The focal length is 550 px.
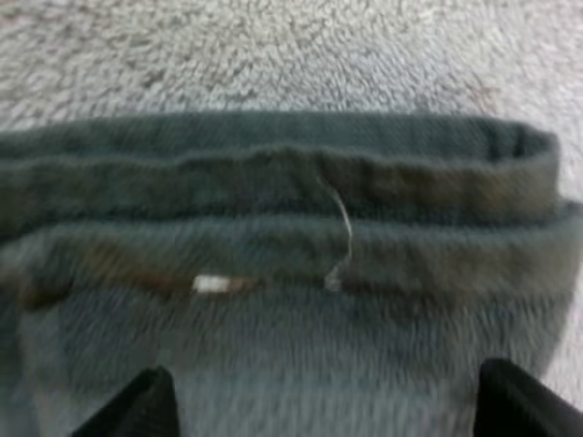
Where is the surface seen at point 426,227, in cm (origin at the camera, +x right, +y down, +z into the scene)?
(2.5, 0.0, 11.1)

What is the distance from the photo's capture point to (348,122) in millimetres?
116

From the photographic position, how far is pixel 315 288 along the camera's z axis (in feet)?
0.365

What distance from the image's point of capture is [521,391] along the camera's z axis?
0.077 metres

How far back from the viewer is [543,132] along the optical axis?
0.128 m

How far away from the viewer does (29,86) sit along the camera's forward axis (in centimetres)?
10.6

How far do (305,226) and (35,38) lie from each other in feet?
0.197

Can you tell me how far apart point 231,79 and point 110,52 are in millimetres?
23

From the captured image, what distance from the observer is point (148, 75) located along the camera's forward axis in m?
0.109

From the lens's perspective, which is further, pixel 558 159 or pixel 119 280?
pixel 558 159

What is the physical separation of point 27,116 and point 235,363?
0.063 metres

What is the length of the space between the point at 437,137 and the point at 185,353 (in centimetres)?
6.9

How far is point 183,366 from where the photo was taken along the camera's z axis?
0.107m

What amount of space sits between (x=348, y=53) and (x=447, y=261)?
0.046 meters

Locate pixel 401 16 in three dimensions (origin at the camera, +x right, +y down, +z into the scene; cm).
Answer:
(1.9, -4.2, 11.1)

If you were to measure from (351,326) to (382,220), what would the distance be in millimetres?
22

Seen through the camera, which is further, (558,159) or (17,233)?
(558,159)

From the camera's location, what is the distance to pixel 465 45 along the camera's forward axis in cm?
11.6

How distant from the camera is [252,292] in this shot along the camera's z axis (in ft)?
0.358

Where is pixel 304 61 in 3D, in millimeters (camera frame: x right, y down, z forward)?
(0, -34, 113)

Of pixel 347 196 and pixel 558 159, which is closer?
pixel 347 196
